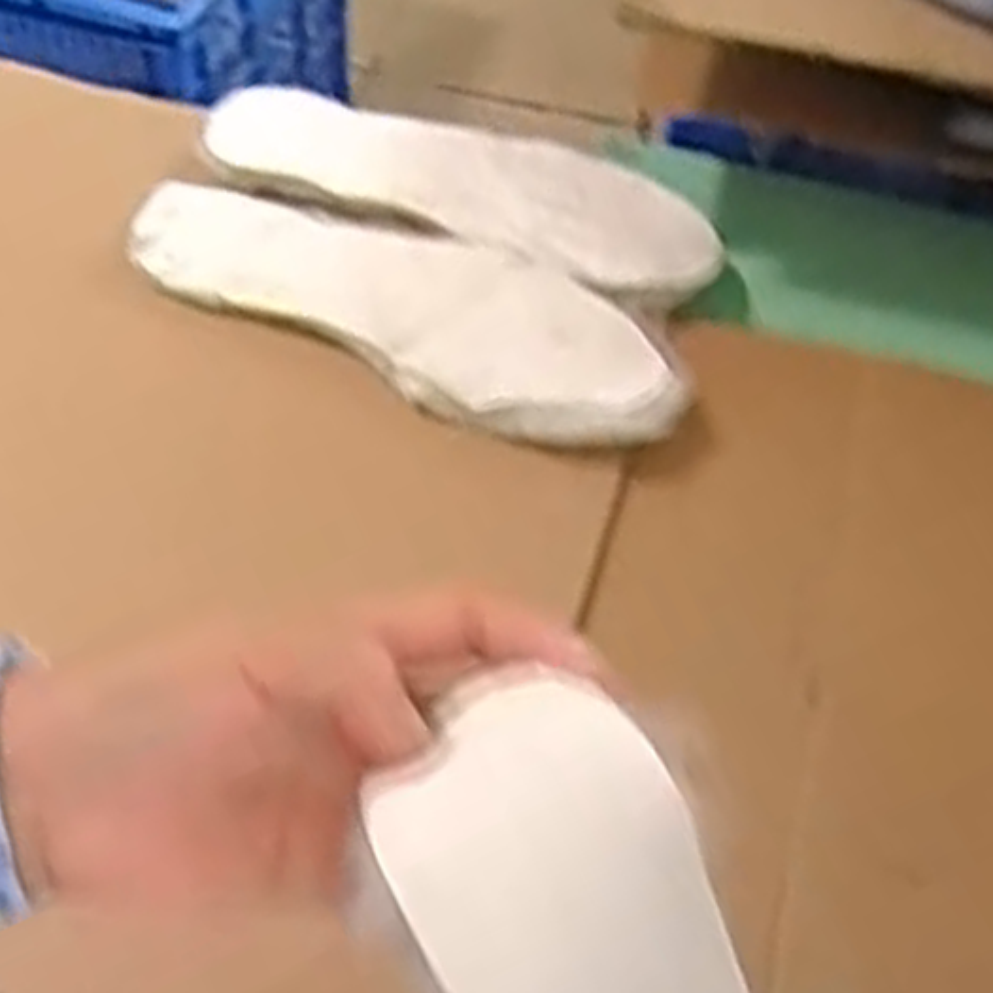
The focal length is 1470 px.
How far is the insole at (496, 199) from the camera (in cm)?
79.3
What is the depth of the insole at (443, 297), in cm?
73.5
